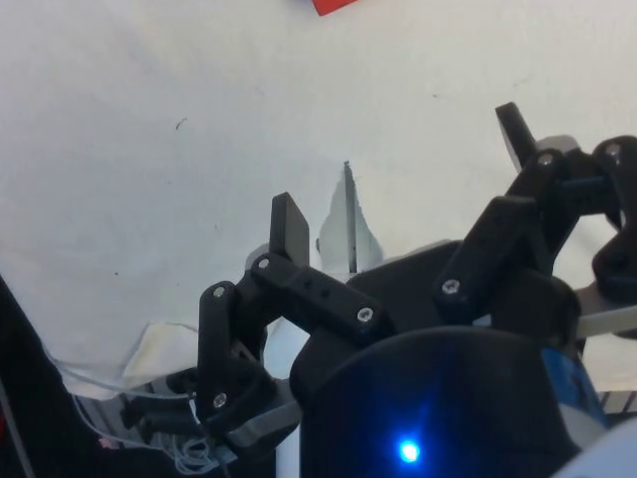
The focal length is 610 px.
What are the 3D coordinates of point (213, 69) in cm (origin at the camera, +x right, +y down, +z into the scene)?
(-8.7, -14.1, 51.7)

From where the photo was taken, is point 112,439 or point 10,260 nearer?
point 10,260

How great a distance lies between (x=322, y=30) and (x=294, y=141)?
0.354ft

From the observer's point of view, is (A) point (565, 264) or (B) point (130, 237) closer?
(B) point (130, 237)

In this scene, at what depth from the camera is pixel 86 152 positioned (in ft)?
1.87

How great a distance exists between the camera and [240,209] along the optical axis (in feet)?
2.04

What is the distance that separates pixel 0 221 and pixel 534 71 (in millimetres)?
526

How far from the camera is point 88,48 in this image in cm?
50.1

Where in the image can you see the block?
(337, 3)

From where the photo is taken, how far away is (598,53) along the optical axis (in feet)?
1.71

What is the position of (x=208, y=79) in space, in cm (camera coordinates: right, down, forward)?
(-9.2, -13.5, 52.3)

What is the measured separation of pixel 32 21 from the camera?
48.5 centimetres

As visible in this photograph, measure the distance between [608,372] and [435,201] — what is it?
418 millimetres

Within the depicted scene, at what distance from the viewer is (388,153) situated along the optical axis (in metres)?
0.58

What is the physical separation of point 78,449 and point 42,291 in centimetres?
38.5

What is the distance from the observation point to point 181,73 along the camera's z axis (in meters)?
0.52

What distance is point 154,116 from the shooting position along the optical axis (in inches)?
21.48

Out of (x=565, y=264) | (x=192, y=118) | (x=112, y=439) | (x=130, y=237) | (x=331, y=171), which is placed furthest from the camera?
(x=112, y=439)
